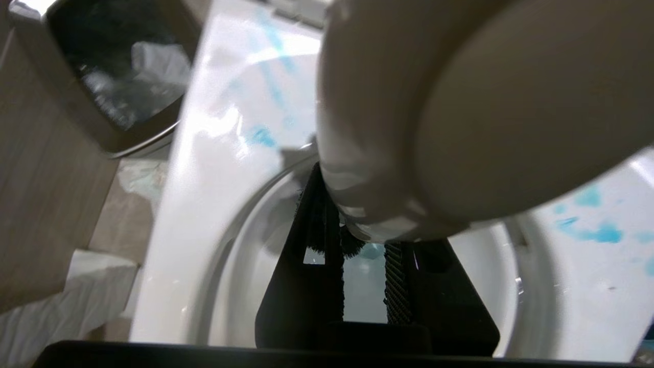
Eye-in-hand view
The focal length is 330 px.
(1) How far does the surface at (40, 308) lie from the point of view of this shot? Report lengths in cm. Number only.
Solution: 46.4
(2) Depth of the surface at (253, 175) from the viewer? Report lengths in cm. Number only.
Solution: 23.7
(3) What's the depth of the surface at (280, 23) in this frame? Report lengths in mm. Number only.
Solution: 233
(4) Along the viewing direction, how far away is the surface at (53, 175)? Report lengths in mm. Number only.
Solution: 504
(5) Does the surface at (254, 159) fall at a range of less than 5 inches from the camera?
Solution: no
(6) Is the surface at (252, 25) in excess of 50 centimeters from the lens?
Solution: no
